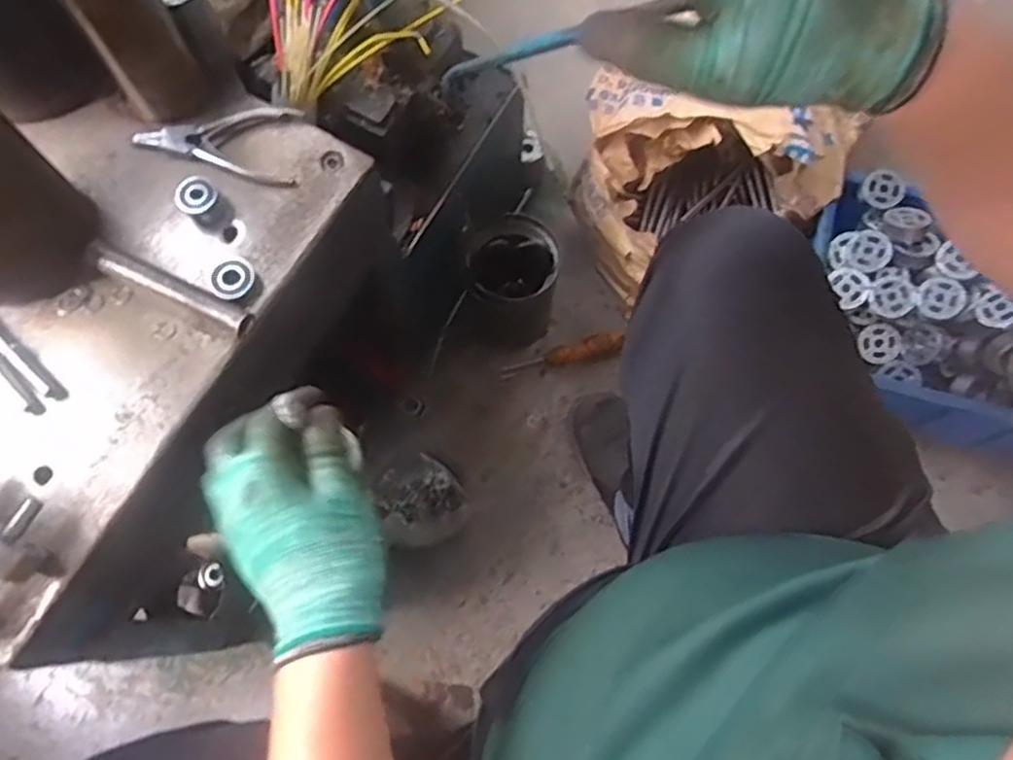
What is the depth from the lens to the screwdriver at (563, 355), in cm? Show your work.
Opposite edges: (500, 371), (624, 340)
Actual span across the view ≈ 18.0 cm
Span in the image = √((624 − 500)² + (371 − 340)²) = 128 px
Focal length ≈ 710 px
Distance from the camera = focal length × actual span / span in the image = 710 × 18.0 / 128 = 99.8 cm
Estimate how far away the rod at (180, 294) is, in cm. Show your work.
Opposite edges: (88, 250), (249, 325)
Actual span across the view ≈ 13.6 cm
Span in the image = √((249 − 88)² + (325 − 250)²) = 178 px
Distance from the camera = focal length × actual span / span in the image = 710 × 13.6 / 178 = 54.2 cm
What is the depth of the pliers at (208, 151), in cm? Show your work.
Opposite edges: (131, 141), (305, 114)
Actual span across the view ≈ 14.8 cm
Span in the image = √((305 − 131)² + (141 − 114)²) = 176 px
Distance from the camera = focal length × actual span / span in the image = 710 × 14.8 / 176 = 59.7 cm
